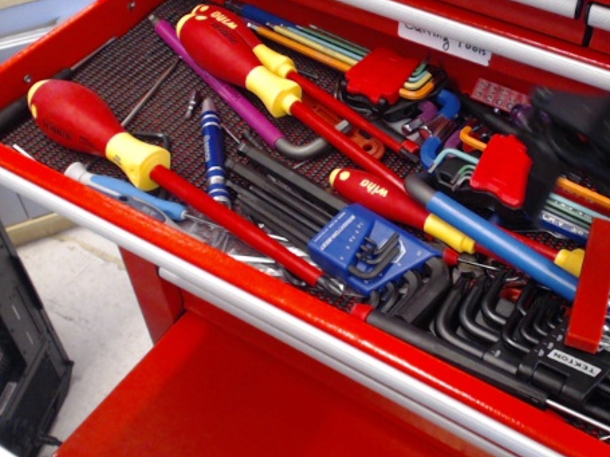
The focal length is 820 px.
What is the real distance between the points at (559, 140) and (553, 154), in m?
0.008
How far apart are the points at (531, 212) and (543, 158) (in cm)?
3.9
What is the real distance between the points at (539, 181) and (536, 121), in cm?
2.8
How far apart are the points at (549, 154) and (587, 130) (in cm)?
2.1
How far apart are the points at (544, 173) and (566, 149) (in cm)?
1.5
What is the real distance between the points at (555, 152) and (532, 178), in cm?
2.1
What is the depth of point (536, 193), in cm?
38.0
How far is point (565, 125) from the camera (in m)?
0.363
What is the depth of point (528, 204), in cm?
38.9
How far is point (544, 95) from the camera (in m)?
0.356
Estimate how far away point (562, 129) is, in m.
0.361
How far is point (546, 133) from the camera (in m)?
0.362
